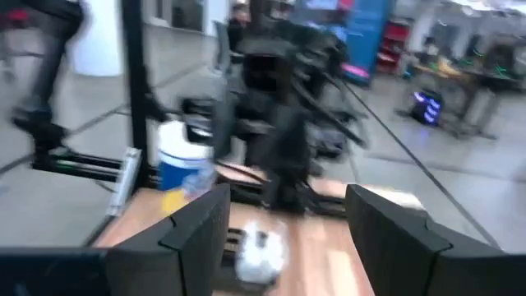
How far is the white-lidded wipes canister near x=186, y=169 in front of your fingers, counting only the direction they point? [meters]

0.331 meters.

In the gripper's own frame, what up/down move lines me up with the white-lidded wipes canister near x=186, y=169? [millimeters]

Down 144 millimeters.

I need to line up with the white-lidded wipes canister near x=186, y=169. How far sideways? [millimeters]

Left 145 millimeters.

